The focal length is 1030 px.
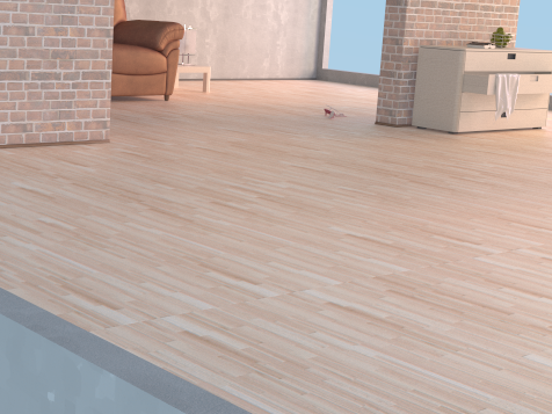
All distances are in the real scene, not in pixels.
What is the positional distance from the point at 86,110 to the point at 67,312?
322cm

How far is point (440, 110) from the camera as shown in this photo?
7.52 m

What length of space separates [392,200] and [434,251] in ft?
3.21

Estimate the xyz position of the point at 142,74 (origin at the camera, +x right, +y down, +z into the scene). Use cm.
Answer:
(-110, -108, 835)

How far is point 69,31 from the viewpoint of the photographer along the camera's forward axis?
5.62 metres

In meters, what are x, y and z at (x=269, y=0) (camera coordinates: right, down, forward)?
(-0.07, -2.31, 11.50)

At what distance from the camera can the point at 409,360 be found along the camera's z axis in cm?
256

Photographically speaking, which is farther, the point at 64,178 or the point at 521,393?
the point at 64,178

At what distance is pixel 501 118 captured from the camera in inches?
307

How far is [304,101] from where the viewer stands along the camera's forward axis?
9339mm

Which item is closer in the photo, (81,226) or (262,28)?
(81,226)

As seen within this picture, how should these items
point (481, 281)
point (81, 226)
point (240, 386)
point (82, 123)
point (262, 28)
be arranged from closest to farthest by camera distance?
point (240, 386) → point (481, 281) → point (81, 226) → point (82, 123) → point (262, 28)

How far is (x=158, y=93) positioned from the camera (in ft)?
27.9

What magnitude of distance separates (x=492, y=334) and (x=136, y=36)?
631 cm

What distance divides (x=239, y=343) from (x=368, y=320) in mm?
443

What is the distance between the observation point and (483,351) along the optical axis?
267 centimetres

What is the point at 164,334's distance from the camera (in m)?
2.61

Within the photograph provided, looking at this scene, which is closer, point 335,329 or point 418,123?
point 335,329

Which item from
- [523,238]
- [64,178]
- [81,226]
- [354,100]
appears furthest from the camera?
[354,100]

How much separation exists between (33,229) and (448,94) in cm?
443

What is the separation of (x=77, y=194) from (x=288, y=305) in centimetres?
169

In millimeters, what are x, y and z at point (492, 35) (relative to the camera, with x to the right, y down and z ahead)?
(1653, -1317, 7999)

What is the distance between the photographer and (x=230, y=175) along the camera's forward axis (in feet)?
16.7
